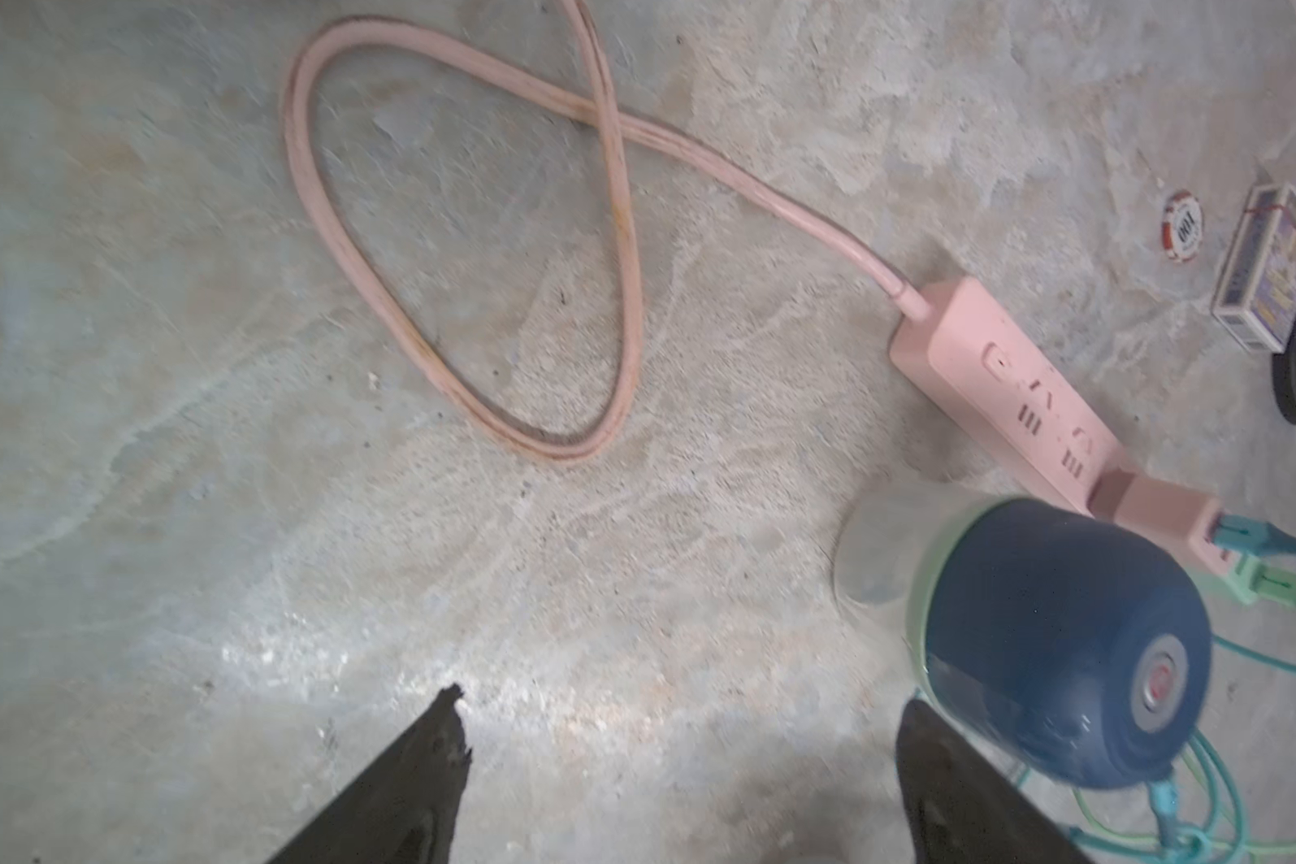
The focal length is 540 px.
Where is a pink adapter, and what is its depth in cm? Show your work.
Position in the image: (962, 349)
Edge pixels: (919, 308), (1210, 574)
Size in pixels = √((1210 − 919)² + (574 − 308)²) = 394 px
True size ≈ 18.8 cm
Distance = focal length × true size ÷ size in pixels = 540 × 18.8 ÷ 394 = 25.8 cm
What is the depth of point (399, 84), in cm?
17.2
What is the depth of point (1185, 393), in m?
0.370
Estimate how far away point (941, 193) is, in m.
0.265
